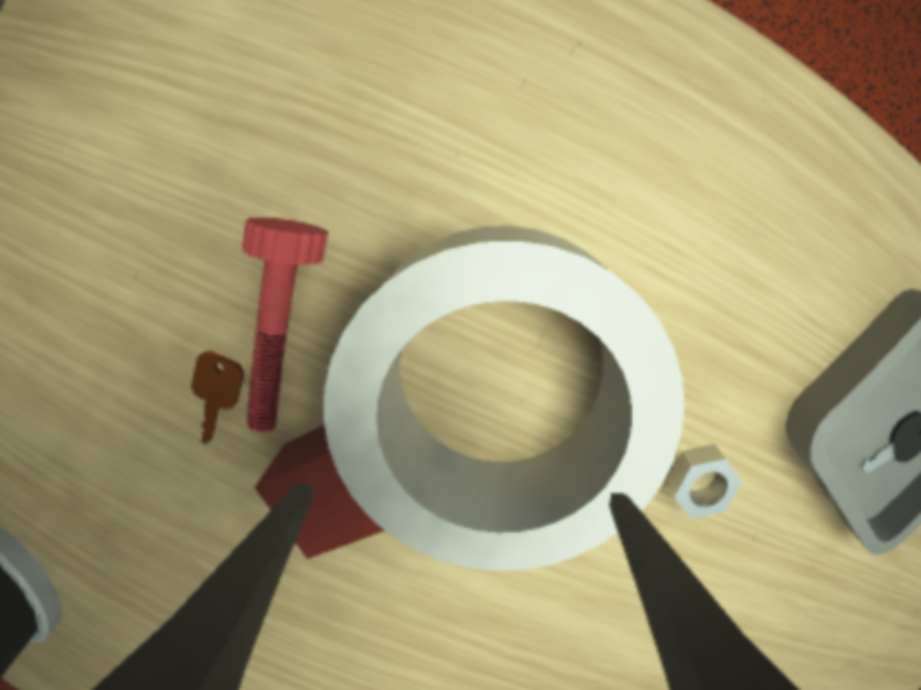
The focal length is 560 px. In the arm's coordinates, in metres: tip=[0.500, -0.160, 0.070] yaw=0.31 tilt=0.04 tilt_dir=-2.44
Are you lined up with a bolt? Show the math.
Bolt: pixel (276, 305)
Spot straight below the gripper: (473, 362)
Error right in the image ≈ -0.067 m
Error up in the image ≈ 0.025 m
Image right, in the arm's axes = (cos(yaw), sin(yaw)) = (cos(0.31), sin(0.31)) = (0.952, 0.305)
Image up, in the arm's axes = (-sin(yaw), cos(yaw)) = (-0.305, 0.952)
Move = error right * image right + error up * image up = -0.067 * (0.952, 0.305) + 0.025 * (-0.305, 0.952) = (-0.071, 0.003) m
Goal = tip + move = (0.500, -0.160) + (-0.071, 0.003) = (0.429, -0.157) m
Distance to move = sqrt((-0.071)^2 + 0.003^2) = 0.071 m
Lined up (within 0.02 m)? 0.071 >= 0.02, so no
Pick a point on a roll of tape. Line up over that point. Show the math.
Roll of tape: pixel (518, 493)
Spot straight below the gripper: (473, 362)
Error right in the image ≈ 0.019 m
Error up in the image ≈ -0.041 m
Image right, in the arm's axes = (cos(yaw), sin(yaw)) = (cos(0.31), sin(0.31)) = (0.952, 0.305)
Image up, in the arm's axes = (-sin(yaw), cos(yaw)) = (-0.305, 0.952)
Move = error right * image right + error up * image up = 0.019 * (0.952, 0.305) + (-0.041) * (-0.305, 0.952) = (0.031, -0.033) m
Goal = tip + move = (0.500, -0.160) + (0.031, -0.033) = (0.531, -0.193) m
Distance to move = sqrt(0.031^2 + (-0.033)^2) = 0.045 m
Already lined up (within 0.02 m)? 0.045 >= 0.02, so no
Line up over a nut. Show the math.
Nut: pixel (713, 491)
Spot straight below the gripper: (473, 362)
Error right in the image ≈ 0.103 m
Error up in the image ≈ -0.051 m
Image right, in the arm's axes = (cos(yaw), sin(yaw)) = (cos(0.31), sin(0.31)) = (0.952, 0.305)
Image up, in the arm's axes = (-sin(yaw), cos(yaw)) = (-0.305, 0.952)
Move = error right * image right + error up * image up = 0.103 * (0.952, 0.305) + (-0.051) * (-0.305, 0.952) = (0.114, -0.017) m
Goal = tip + move = (0.500, -0.160) + (0.114, -0.017) = (0.614, -0.177) m
Distance to move = sqrt(0.114^2 + (-0.017)^2) = 0.115 m
Already lined up (within 0.02 m)? 0.115 >= 0.02, so no
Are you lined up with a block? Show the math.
Block: pixel (331, 498)
Spot straight below the gripper: (473, 362)
Error right in the image ≈ -0.046 m
Error up in the image ≈ -0.040 m
Image right, in the arm's axes = (cos(yaw), sin(yaw)) = (cos(0.31), sin(0.31)) = (0.952, 0.305)
Image up, in the arm's axes = (-sin(yaw), cos(yaw)) = (-0.305, 0.952)
Move = error right * image right + error up * image up = -0.046 * (0.952, 0.305) + (-0.040) * (-0.305, 0.952) = (-0.032, -0.052) m
Goal = tip + move = (0.500, -0.160) + (-0.032, -0.052) = (0.468, -0.212) m
Distance to move = sqrt((-0.032)^2 + (-0.052)^2) = 0.061 m
Lined up (within 0.02 m)? 0.061 >= 0.02, so no
